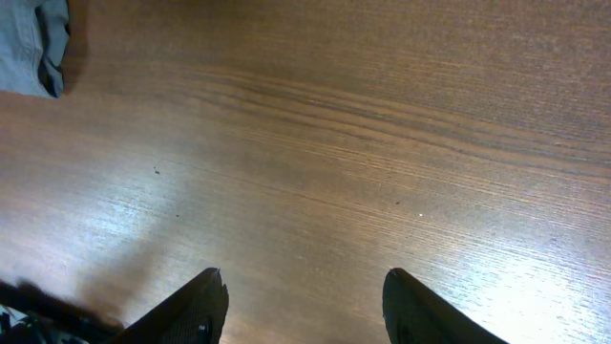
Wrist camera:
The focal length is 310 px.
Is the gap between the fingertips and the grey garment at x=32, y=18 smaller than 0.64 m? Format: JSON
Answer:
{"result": true}
